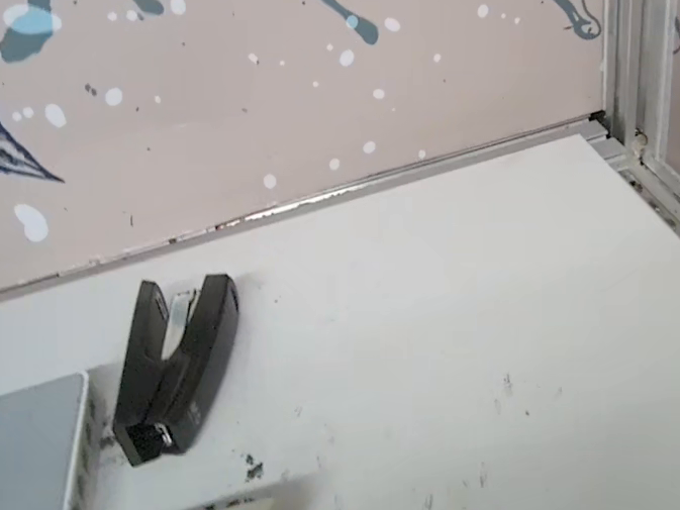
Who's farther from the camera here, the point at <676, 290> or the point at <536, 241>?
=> the point at <536, 241>
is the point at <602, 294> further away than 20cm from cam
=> yes
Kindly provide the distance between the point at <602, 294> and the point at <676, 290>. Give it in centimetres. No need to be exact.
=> 4cm
